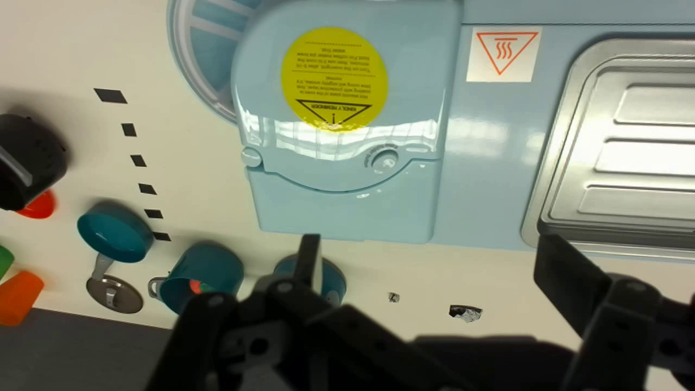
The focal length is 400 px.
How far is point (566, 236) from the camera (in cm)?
28.8
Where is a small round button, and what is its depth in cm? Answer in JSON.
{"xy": [385, 160], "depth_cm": 26.2}
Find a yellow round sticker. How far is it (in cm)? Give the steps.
Pixel: (334, 78)
Opposite edges: (280, 79), (387, 79)
Size in pixels = 387 - 280 = 107 px
Actual size ≈ 6.5 cm
Distance from the camera = focal length · actual size / size in pixels = 400 · 6.5 / 107 = 24.3 cm
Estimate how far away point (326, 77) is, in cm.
23.6
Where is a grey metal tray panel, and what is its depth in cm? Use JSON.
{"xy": [646, 157], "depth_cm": 24.9}
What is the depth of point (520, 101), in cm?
23.3
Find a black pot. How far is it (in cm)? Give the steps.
Pixel: (26, 163)
Opposite edges: (34, 120), (34, 200)
Size in pixels = 200 - 120 = 80 px
Actual size ≈ 10.8 cm
Distance from the camera = focal length · actual size / size in pixels = 400 · 10.8 / 80 = 54.0 cm
